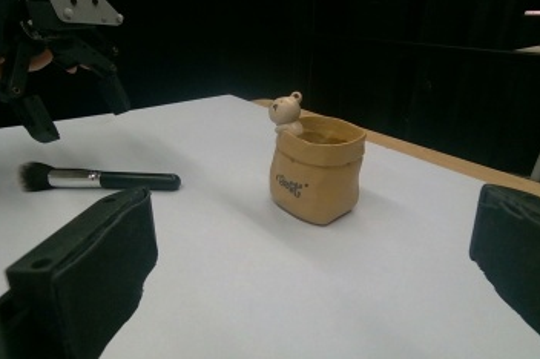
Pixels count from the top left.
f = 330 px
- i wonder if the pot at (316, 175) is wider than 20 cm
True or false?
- false
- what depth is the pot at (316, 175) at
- 0.273 m or so.
